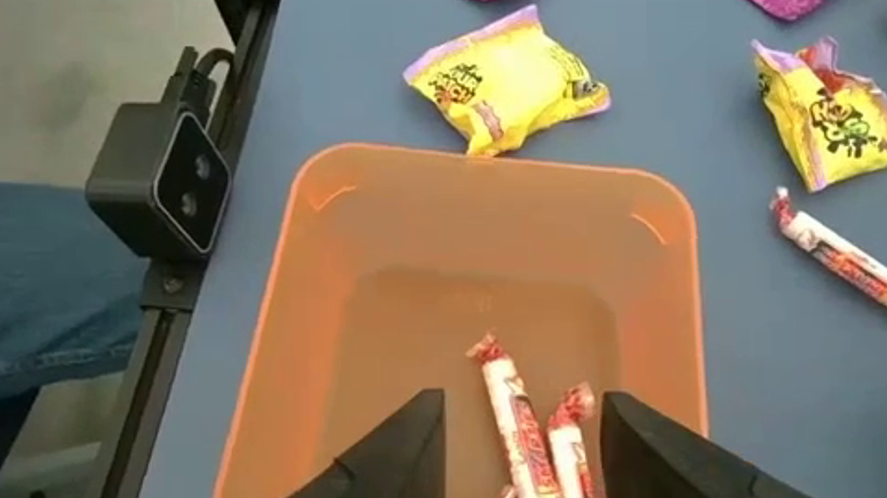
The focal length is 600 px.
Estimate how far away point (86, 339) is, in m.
0.474
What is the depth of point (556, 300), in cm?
24.5
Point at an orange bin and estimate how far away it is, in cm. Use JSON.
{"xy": [356, 306], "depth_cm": 24.0}
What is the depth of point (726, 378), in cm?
23.5
